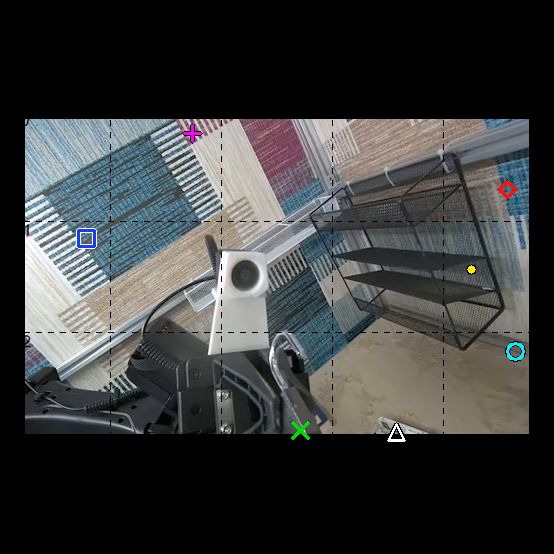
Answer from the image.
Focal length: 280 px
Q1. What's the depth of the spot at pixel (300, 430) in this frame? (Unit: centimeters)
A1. 11.7 centimetres

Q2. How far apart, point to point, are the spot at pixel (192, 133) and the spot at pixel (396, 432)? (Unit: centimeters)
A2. 76.3 centimetres

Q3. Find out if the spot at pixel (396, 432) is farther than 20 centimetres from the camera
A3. yes

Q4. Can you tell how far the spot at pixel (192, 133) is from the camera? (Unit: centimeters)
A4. 71.8 centimetres

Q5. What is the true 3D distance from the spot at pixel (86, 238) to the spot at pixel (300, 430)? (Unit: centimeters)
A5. 71.5 centimetres

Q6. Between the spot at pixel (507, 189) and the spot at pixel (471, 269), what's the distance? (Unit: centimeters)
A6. 14.7 centimetres

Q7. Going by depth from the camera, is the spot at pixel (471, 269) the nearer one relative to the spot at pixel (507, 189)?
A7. no

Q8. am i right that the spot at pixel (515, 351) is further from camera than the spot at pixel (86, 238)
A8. no

